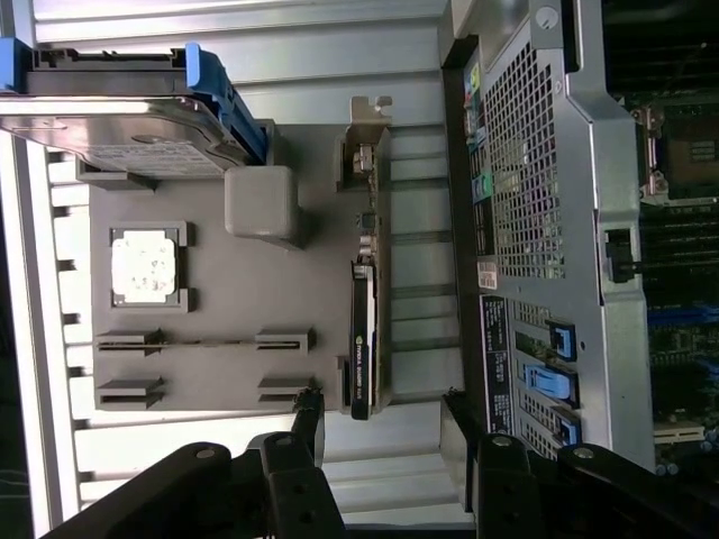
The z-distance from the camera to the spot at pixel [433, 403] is 0.332 metres.
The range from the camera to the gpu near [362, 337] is 0.249 metres.
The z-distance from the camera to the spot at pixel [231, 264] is 0.321 metres.
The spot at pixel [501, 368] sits 0.313 metres from the camera.
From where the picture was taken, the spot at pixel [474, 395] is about 0.315 metres away.
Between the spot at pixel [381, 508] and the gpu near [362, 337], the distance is 0.165 metres.
